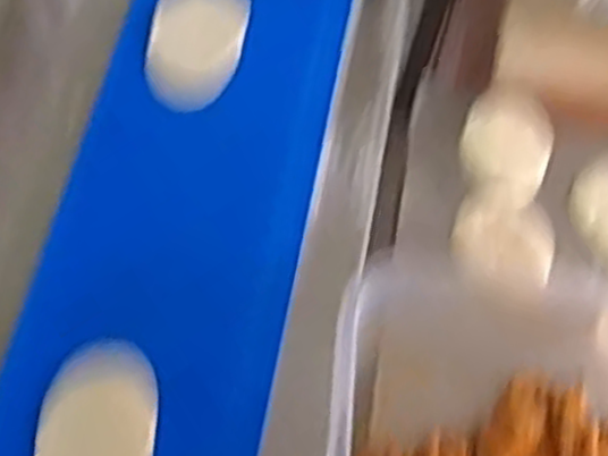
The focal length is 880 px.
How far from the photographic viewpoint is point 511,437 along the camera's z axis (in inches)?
26.59

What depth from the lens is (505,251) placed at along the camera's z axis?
755mm

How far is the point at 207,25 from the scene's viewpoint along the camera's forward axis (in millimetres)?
795

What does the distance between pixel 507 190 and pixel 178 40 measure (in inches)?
12.82

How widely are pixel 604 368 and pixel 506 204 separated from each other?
0.533 feet

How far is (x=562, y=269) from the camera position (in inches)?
29.98

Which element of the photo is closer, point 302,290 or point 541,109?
point 302,290

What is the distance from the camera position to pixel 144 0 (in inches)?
31.80

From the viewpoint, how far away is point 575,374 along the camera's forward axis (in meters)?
0.730

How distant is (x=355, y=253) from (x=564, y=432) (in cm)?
21.3

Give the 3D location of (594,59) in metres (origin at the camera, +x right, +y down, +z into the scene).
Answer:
(0.274, -0.159, 0.830)

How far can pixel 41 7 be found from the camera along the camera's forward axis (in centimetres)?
135.3

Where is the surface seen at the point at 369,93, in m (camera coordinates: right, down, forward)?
(0.059, -0.121, 0.790)

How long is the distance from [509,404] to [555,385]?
0.147 ft

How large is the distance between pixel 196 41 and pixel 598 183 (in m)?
0.385

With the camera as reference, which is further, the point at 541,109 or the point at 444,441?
the point at 541,109

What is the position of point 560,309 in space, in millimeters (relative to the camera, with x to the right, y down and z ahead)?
(216, 68, 746)

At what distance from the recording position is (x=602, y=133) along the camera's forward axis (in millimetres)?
824

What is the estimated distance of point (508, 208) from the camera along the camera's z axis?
789 mm

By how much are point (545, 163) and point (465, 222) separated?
0.099 metres
